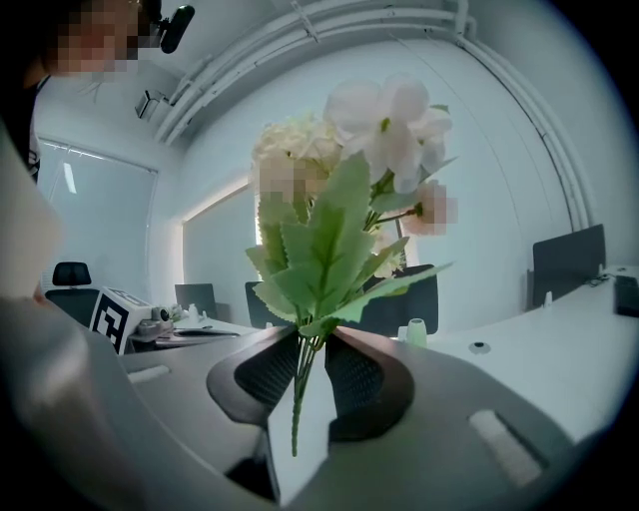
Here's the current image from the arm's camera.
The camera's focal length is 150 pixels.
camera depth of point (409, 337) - 31.5cm.
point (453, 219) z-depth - 43.6cm.
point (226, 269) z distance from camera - 104.1cm.
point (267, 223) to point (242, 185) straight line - 121.0cm.
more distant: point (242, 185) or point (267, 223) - Point (242, 185).
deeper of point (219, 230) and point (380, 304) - Point (219, 230).
